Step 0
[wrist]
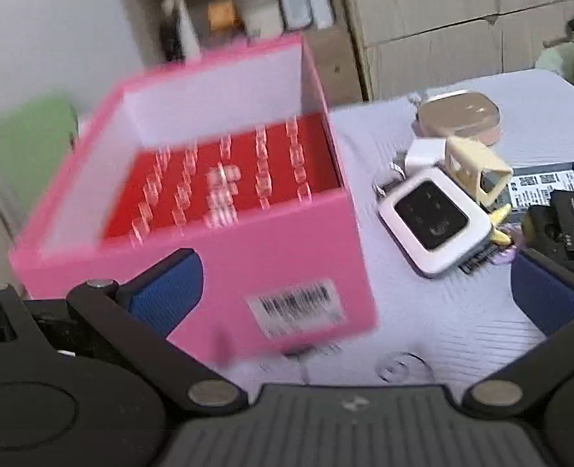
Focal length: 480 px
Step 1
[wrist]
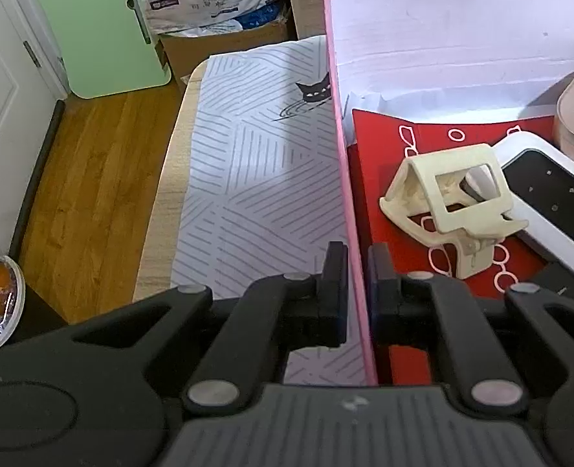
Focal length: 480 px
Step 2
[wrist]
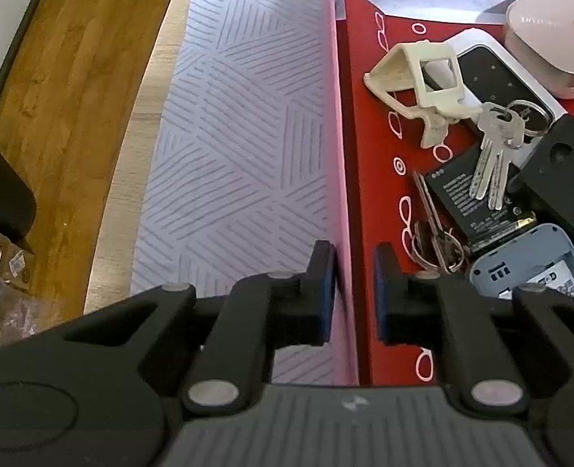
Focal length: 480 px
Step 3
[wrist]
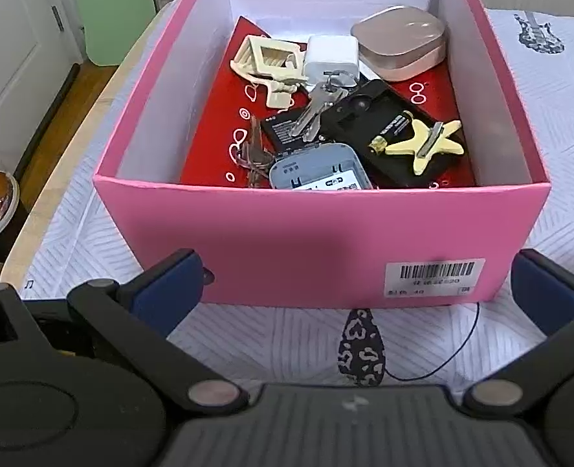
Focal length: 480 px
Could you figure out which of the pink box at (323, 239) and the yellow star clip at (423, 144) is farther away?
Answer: The yellow star clip
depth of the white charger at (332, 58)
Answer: 35.8 cm
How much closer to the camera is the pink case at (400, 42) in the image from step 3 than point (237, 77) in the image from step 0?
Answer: 9.6 cm
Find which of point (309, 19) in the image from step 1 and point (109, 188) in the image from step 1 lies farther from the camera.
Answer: Point (109, 188) in the image from step 1
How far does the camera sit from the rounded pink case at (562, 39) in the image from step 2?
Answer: 24.7 cm
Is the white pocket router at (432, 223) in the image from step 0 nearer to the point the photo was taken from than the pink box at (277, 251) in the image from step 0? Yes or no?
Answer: No
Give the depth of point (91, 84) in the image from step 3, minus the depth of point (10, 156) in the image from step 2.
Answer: 50.0 cm
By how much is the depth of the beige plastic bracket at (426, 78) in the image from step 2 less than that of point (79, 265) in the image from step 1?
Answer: 94.4 cm
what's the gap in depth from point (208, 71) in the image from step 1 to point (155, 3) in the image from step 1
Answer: 68.5 cm
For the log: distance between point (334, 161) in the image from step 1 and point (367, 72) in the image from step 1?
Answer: 5.4 cm
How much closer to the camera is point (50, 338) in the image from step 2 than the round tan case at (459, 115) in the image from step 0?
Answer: 35.8 cm
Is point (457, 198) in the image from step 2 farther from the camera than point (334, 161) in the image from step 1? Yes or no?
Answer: No
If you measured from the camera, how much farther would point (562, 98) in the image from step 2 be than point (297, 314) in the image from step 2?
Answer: 16.0 cm
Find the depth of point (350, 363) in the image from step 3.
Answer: 27.2 cm
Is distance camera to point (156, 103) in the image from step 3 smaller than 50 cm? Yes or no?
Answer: Yes
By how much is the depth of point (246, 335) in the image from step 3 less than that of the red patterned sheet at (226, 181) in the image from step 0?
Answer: 15.3 cm
